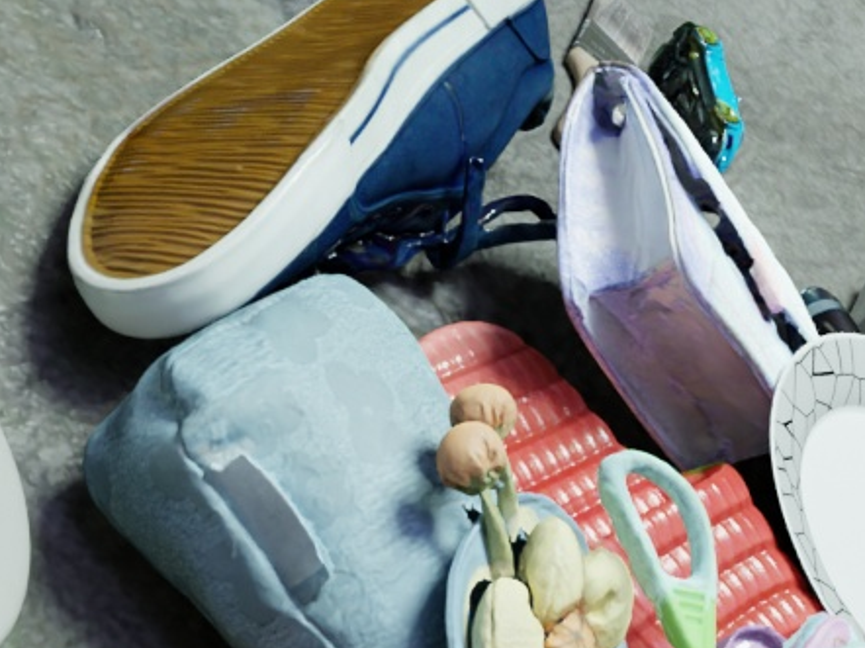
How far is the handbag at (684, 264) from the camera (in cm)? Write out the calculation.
Edges: (561, 119), (770, 432)
True size ≈ 15.9 cm
Size in pixels = √((770 - 561)² + (432 - 119)²) = 376 px
Focal length ≈ 1800 px
Distance from the camera = focal length · true size / size in pixels = 1800 · 15.9 / 376 = 76.1 cm
